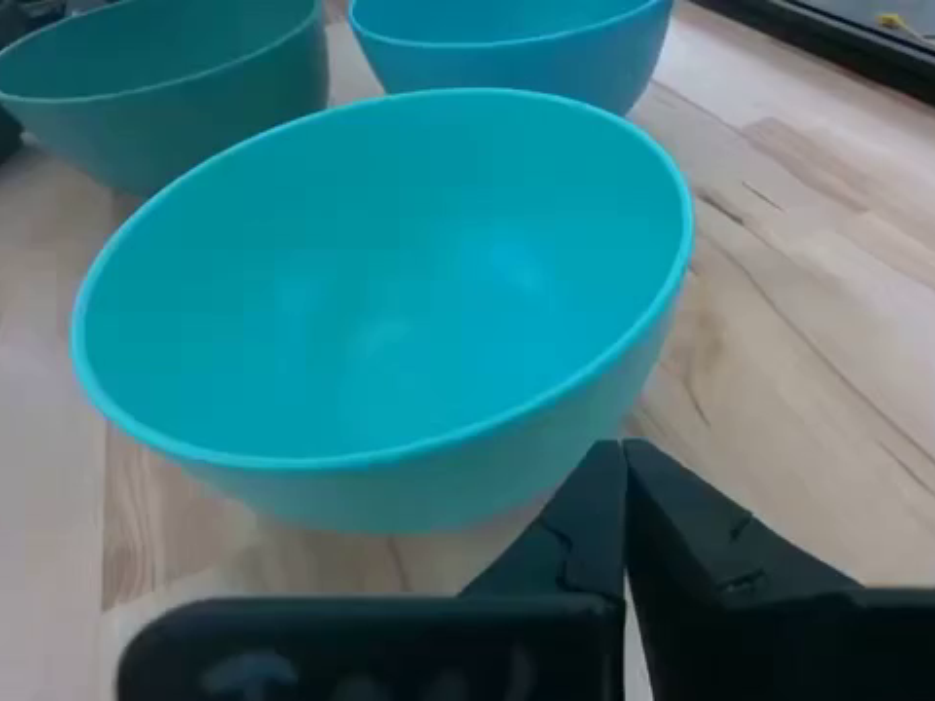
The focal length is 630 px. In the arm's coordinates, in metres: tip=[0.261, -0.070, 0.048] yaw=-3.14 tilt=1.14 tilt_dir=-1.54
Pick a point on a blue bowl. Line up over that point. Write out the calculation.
Blue bowl: pixel (374, 304)
Spot straight below the gripper: (614, 621)
Offset right in the image ≈ -0.078 m
Offset up in the image ≈ 0.103 m
Image right, in the arm's axes = (cos(yaw), sin(yaw)) = (cos(-3.14), sin(-3.14)) = (-1.000, -0.002)
Image up, in the arm's axes = (-sin(yaw), cos(yaw)) = (0.002, -1.000)
Move = offset right × image right + offset up × image up = -0.078 × (-1.000, -0.002) + 0.103 × (0.002, -1.000) = (0.078, -0.103) m
Target = tip + move = (0.261, -0.070) + (0.078, -0.103) = (0.339, -0.173) m
Length of the move = √(0.078² + (-0.103)²) = 0.129 m
Lined up before the move (within 0.02 m)? 0.129 ≥ 0.02, so no
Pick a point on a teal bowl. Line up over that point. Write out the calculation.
Teal bowl: pixel (211, 88)
Spot straight below the gripper: (614, 621)
Offset right in the image ≈ -0.152 m
Offset up in the image ≈ 0.189 m
Image right, in the arm's axes = (cos(yaw), sin(yaw)) = (cos(-3.14), sin(-3.14)) = (-1.000, -0.002)
Image up, in the arm's axes = (-sin(yaw), cos(yaw)) = (0.002, -1.000)
Move = offset right × image right + offset up × image up = -0.152 × (-1.000, -0.002) + 0.189 × (0.002, -1.000) = (0.152, -0.189) m
Target = tip + move = (0.261, -0.070) + (0.152, -0.189) = (0.413, -0.259) m
Length of the move = √(0.152² + (-0.189)²) = 0.243 m
Lined up before the move (within 0.02 m)? 0.243 ≥ 0.02, so no
